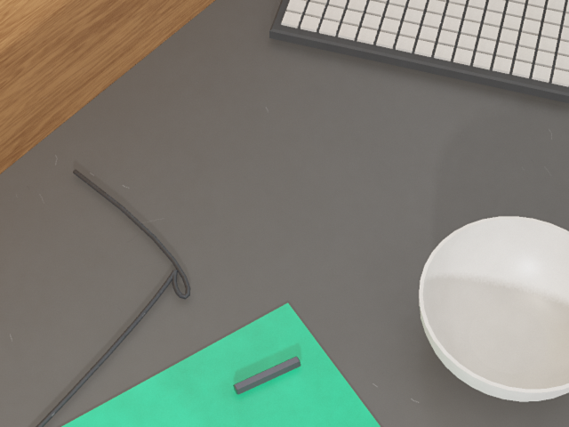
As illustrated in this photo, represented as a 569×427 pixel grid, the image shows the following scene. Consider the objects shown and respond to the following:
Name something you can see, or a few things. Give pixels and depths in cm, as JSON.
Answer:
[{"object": "bowl", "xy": [501, 307], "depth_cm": 105.5}]

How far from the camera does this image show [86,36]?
144.9 cm

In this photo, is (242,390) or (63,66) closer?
(242,390)

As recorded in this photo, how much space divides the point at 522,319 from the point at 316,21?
0.37 metres

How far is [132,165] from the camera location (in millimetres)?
1137

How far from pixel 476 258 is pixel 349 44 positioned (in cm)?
27.3

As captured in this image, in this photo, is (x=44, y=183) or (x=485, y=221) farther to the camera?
(x=44, y=183)

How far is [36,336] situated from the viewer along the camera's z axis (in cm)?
103.4

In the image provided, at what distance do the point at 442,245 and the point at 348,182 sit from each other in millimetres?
145

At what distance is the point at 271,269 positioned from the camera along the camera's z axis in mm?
1076

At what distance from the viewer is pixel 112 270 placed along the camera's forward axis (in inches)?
42.20

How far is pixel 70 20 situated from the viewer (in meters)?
1.41

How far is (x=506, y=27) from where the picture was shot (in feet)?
4.01

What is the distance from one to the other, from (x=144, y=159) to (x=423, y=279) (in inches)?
11.70

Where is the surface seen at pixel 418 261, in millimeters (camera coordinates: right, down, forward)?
(116, 41, 1085)

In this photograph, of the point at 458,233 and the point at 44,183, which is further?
the point at 44,183

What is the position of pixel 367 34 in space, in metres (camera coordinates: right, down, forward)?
(0.081, -0.174, 1.213)

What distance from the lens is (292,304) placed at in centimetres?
105.7
